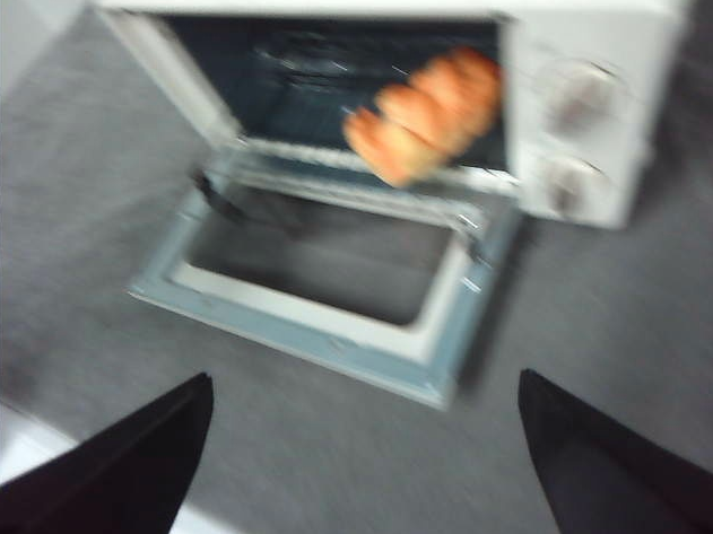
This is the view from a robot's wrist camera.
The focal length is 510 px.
Q1. Quick check: how far is the oven @ (593, 99) from the point at (235, 54) in cm? Tell me briefly.
A1. Straight line: 31.7cm.

Q2. Depth-wise, the door @ (332, 334) or the oven @ (593, 99): which comes first? Tell me briefly.
A2. The oven is closer.

Q3. Estimate how far the door @ (332, 334) lies from the bread @ (429, 110) in the physical scene. I need it in cm. Tell me briefly.
A3. approx 16.6cm

